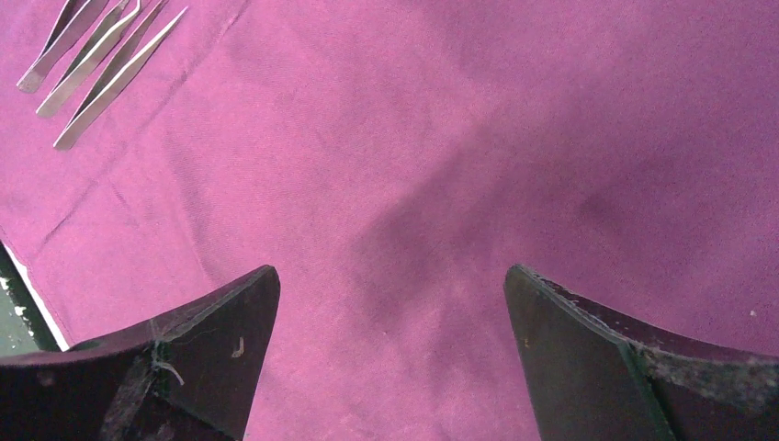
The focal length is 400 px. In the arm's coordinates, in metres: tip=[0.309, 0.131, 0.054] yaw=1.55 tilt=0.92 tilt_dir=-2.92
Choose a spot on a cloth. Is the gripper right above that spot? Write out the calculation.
Cloth: pixel (388, 146)
Where the gripper would land: (421, 262)
Gap right in the picture ≈ -0.016 m
Gap up in the picture ≈ 0.058 m
Picture right, in the arm's axes = (cos(yaw), sin(yaw)) = (cos(1.55), sin(1.55)) = (0.021, 1.000)
Picture up, in the arm's axes = (-sin(yaw), cos(yaw)) = (-1.000, 0.021)
Move = gap right × picture right + gap up × picture up = -0.016 × (0.021, 1.000) + 0.058 × (-1.000, 0.021) = (-0.058, -0.015) m
Target = tip + move = (0.309, 0.131) + (-0.058, -0.015) = (0.251, 0.116) m
Distance to move = √((-0.058)² + (-0.015)²) = 0.060 m
Lined up (within 0.02 m)? 0.060 ≥ 0.02, so no
